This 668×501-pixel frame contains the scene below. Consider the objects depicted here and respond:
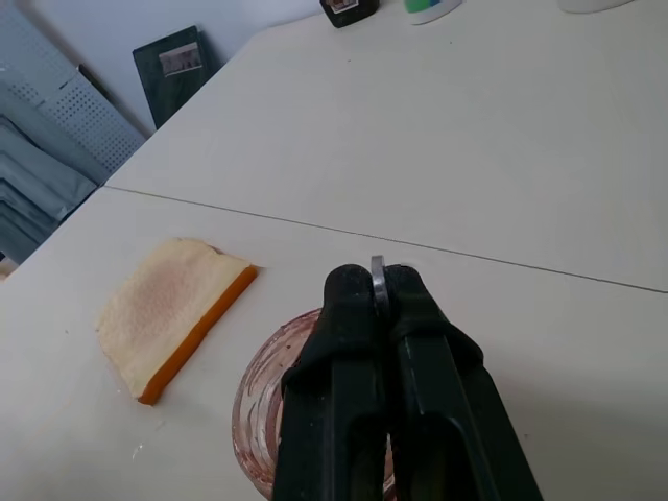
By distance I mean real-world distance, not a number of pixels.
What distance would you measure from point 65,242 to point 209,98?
0.29 metres

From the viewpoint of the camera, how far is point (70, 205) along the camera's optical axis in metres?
1.28

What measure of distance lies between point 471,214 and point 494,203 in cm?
1.4

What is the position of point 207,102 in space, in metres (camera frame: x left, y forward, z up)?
(0.187, 0.627, 0.226)

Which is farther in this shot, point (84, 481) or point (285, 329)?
point (84, 481)

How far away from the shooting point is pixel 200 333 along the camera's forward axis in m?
0.28

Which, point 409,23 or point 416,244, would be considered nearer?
point 416,244

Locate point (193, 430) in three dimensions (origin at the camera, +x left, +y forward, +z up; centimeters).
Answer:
(7.6, 23.0, -10.2)

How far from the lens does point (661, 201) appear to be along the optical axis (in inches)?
7.36

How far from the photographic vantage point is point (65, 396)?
31.2cm

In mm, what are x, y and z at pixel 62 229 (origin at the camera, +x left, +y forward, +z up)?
(386, 589, 31)

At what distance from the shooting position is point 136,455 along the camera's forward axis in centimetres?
23.9

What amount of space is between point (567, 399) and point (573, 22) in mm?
292

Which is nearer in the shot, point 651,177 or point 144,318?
point 651,177

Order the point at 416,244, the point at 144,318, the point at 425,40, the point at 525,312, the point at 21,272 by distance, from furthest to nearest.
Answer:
the point at 21,272
the point at 425,40
the point at 144,318
the point at 416,244
the point at 525,312

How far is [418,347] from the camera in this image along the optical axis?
6.6 cm

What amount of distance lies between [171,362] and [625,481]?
238 mm

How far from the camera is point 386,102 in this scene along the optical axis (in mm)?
360

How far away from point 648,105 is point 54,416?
43.8cm

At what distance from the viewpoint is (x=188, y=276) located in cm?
31.4

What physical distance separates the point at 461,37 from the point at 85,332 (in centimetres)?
43.2

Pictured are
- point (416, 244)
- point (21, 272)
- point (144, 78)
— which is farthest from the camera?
point (144, 78)

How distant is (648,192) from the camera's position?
19.2cm
